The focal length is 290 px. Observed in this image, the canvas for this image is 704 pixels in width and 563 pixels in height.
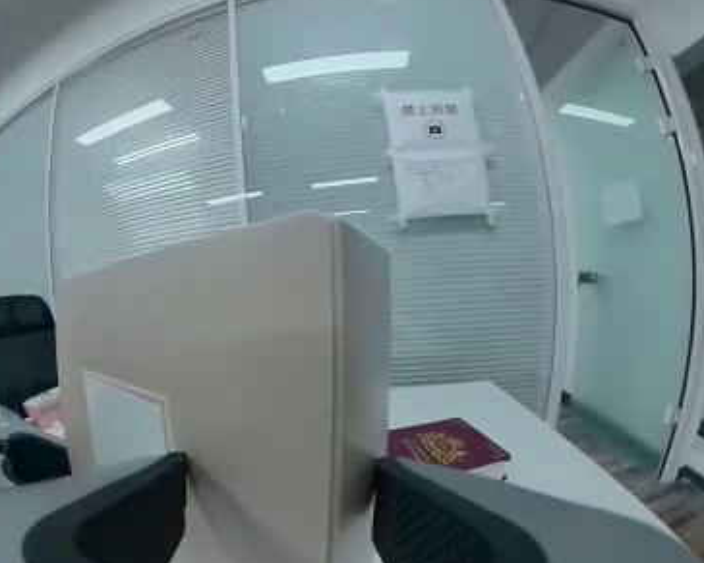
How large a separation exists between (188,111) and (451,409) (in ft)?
4.426

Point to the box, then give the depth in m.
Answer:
[252,471], 0.069 m

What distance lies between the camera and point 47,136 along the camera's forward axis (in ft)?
3.289

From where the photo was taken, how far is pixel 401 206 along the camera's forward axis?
38.43 inches

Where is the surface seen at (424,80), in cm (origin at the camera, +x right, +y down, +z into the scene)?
(28.0, -71.1, 97.5)

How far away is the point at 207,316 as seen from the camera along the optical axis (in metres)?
0.078

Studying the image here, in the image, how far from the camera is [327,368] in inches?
2.58

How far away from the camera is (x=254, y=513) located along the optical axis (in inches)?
2.65

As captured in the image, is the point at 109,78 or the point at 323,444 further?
the point at 109,78

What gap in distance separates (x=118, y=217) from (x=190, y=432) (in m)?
1.339

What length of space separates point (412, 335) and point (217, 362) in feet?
3.140

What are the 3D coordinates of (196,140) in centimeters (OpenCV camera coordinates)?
(-57.0, -56.5, 98.5)

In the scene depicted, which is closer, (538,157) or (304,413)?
(304,413)

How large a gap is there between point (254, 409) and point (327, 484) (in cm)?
2.8

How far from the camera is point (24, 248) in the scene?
101.2 centimetres

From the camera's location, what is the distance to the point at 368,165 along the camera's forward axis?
0.982 m

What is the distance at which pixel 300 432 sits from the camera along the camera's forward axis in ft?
0.216
